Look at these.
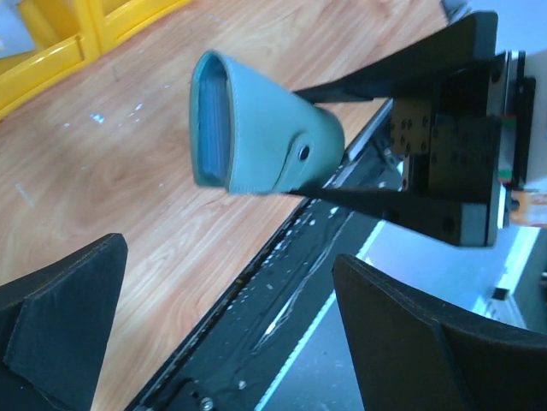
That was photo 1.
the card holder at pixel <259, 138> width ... 7 cm.
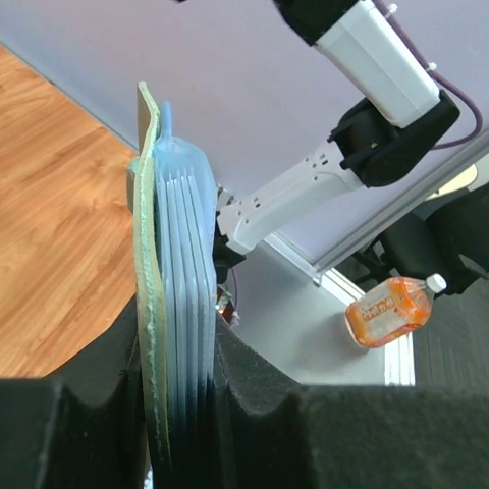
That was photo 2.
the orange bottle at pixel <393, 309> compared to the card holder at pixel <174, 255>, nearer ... The card holder.
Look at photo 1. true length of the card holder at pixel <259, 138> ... 10 cm.
